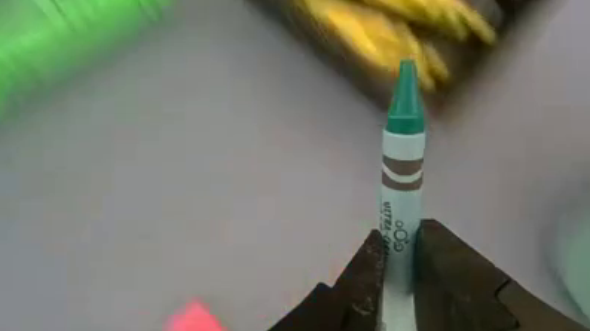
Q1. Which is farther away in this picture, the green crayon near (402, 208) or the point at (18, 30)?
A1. the point at (18, 30)

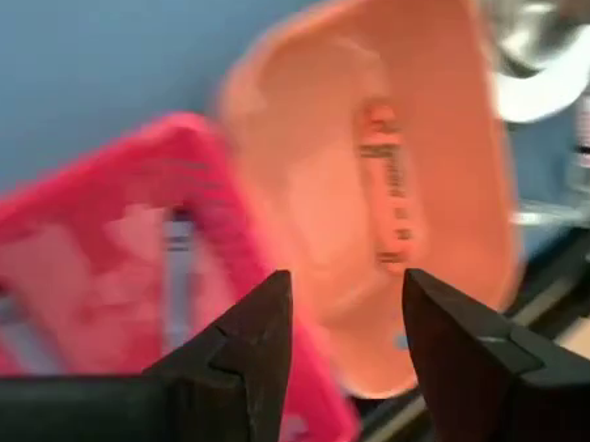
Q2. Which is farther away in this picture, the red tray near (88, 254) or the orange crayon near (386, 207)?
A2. the orange crayon

